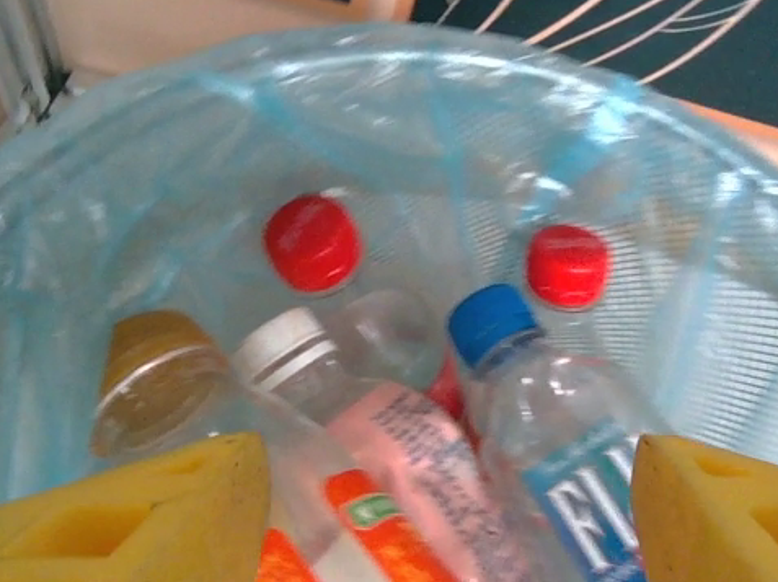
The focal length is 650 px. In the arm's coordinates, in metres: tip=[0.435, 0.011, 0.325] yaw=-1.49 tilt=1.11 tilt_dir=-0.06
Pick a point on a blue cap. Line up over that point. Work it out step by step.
Blue cap: at (493, 315)
Where the gripper would land: (373, 540)
Offset right in the picture ≈ 0.044 m
Offset up in the picture ≈ 0.081 m
Picture right, in the arm's axes = (cos(yaw), sin(yaw)) = (cos(-1.49), sin(-1.49)) = (0.081, -0.997)
Picture up, in the arm's axes = (-sin(yaw), cos(yaw)) = (0.997, 0.081)
Move = offset right · picture right + offset up · picture up = 0.044 · (0.081, -0.997) + 0.081 · (0.997, 0.081) = (0.084, -0.037) m
New position = tip + move = (0.435, 0.011) + (0.084, -0.037) = (0.519, -0.026) m
Distance to move = √(0.084² + (-0.037)²) = 0.092 m
Lined up already (within 0.02 m)? 0.092 ≥ 0.02, so no
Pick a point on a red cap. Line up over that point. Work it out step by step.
Red cap: at (310, 238)
Where the gripper would land: (373, 540)
Offset right in the picture ≈ -0.023 m
Offset up in the picture ≈ 0.091 m
Picture right, in the arm's axes = (cos(yaw), sin(yaw)) = (cos(-1.49), sin(-1.49)) = (0.081, -0.997)
Picture up, in the arm's axes = (-sin(yaw), cos(yaw)) = (0.997, 0.081)
Move = offset right · picture right + offset up · picture up = -0.023 · (0.081, -0.997) + 0.091 · (0.997, 0.081) = (0.089, 0.030) m
New position = tip + move = (0.435, 0.011) + (0.089, 0.030) = (0.524, 0.041) m
Distance to move = √(0.089² + 0.030²) = 0.094 m
Lined up already (within 0.02 m)? 0.094 ≥ 0.02, so no
